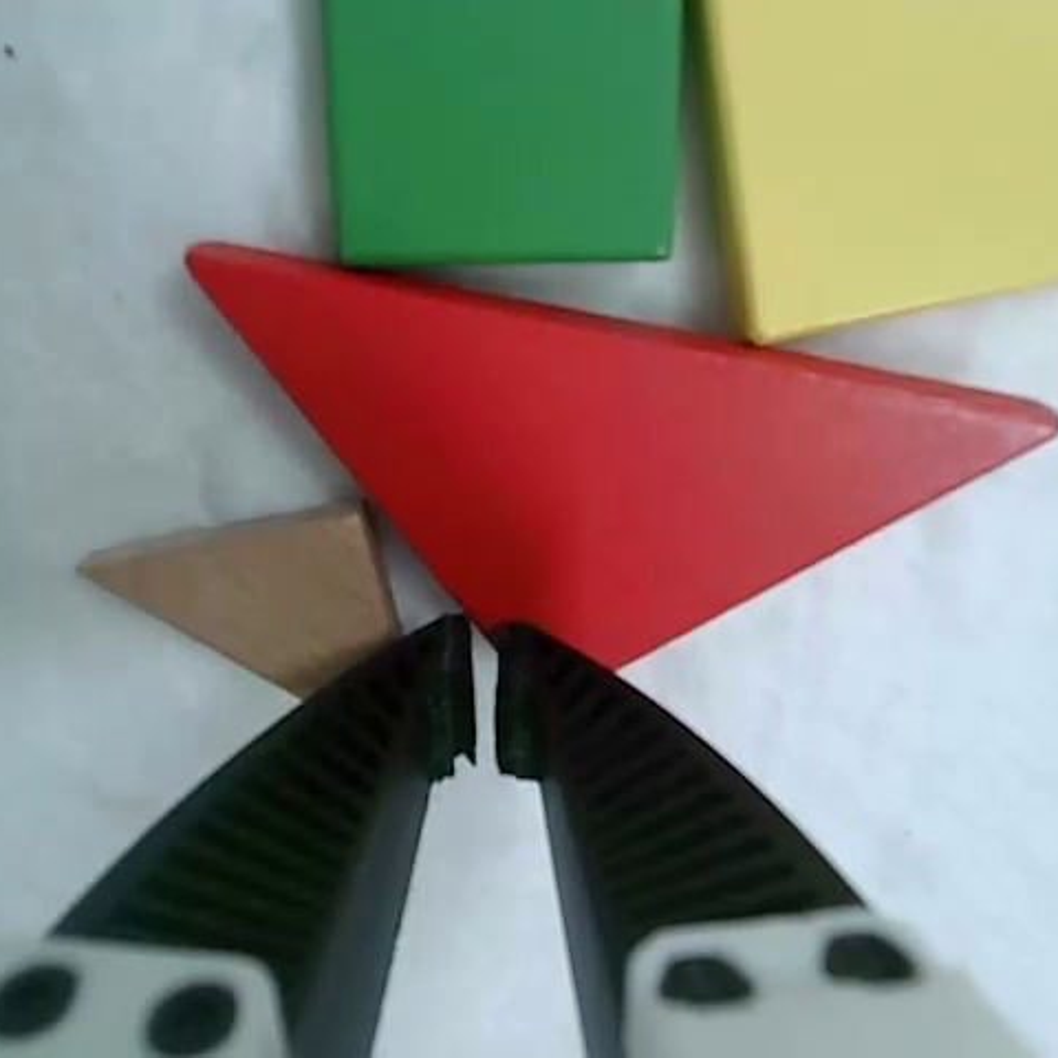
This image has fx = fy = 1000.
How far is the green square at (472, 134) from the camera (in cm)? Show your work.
Real size ≈ 3.3 cm
Opposite edges: (329, 134), (677, 134)
Size in the image = 677 - 329 = 348 px
Depth = focal length * real size / size in the image = 1000 * 3.3 / 348 = 9.5 cm
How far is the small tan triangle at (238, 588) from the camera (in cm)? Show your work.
Real size ≈ 1.9 cm
Opposite edges: (227, 526), (253, 671)
Size in the image = sqrt((253 - 227)^2 + (671 - 526)^2) = 147 px
Depth = focal length * real size / size in the image = 1000 * 1.9 / 147 = 12.9 cm
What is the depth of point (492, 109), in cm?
9.5
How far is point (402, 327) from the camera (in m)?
0.104
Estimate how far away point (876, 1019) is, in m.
0.069
